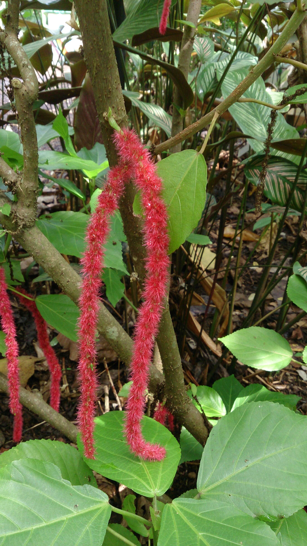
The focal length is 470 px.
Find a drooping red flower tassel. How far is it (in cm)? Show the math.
Location: (152, 290)
Opposite edges: (92, 457), (132, 132)
Size in pixels = √((132 − 92)² + (457 − 132)²) = 327 px
Physical size ≈ 37.5 cm
Distance from the camera = focal length × physical size ÷ size in pixels = 470 × 37.5 ÷ 327 = 53.9 cm
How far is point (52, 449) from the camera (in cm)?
70.8
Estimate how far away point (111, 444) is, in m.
0.675
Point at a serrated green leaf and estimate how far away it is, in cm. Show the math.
Location: (183, 193)
Opposite edges: (177, 248), (185, 150)
Size in pixels = √((185 − 177)² + (248 − 150)²) = 98 px
Physical size ≈ 10.5 cm
Distance from the camera = focal length × physical size ÷ size in pixels = 470 × 10.5 ÷ 98 = 50.4 cm
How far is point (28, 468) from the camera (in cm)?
58.5
